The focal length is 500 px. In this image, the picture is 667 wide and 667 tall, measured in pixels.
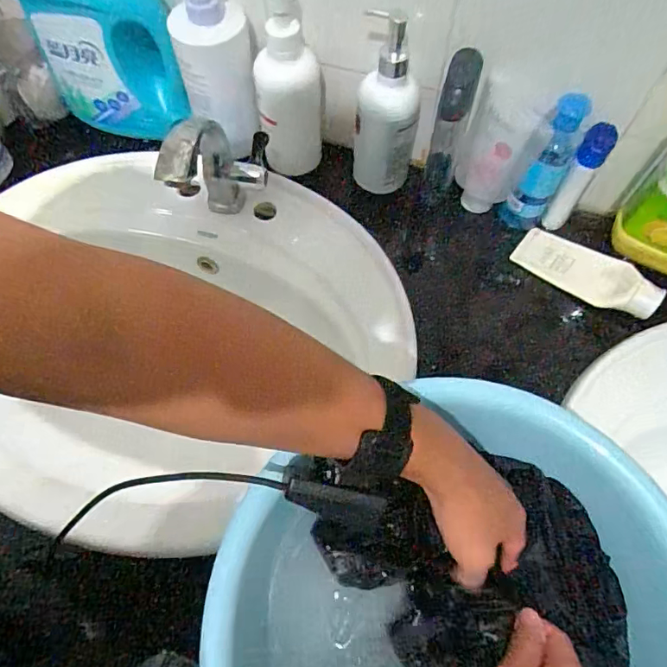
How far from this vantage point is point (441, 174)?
0.598 meters

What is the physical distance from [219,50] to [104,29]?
0.446 feet

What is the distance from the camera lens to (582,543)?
40.0 cm

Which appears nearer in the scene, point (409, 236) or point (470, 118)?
point (470, 118)

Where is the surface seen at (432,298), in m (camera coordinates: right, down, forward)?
(0.126, -0.045, 0.635)

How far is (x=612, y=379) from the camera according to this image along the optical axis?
51.1cm

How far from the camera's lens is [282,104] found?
21.92 inches

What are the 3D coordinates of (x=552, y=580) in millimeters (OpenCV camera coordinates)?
(174, 196, 397)

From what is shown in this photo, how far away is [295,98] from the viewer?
552 millimetres

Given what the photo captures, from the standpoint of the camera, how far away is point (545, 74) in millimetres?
455

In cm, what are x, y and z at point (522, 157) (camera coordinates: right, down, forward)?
(19.6, -18.3, 51.8)

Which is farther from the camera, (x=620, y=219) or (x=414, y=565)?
(x=620, y=219)

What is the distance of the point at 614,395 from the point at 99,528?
513 millimetres

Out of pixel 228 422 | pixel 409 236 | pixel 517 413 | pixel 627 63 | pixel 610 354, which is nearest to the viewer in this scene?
pixel 228 422

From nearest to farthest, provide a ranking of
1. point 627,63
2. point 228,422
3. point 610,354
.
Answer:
1. point 228,422
2. point 627,63
3. point 610,354

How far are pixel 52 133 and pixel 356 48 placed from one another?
0.434 meters

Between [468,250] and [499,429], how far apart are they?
11.05 inches

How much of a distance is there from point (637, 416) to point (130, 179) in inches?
24.99

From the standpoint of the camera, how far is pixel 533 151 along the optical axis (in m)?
0.506

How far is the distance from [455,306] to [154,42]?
45.0 centimetres

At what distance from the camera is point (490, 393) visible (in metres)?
0.385

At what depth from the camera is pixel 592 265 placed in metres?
0.561
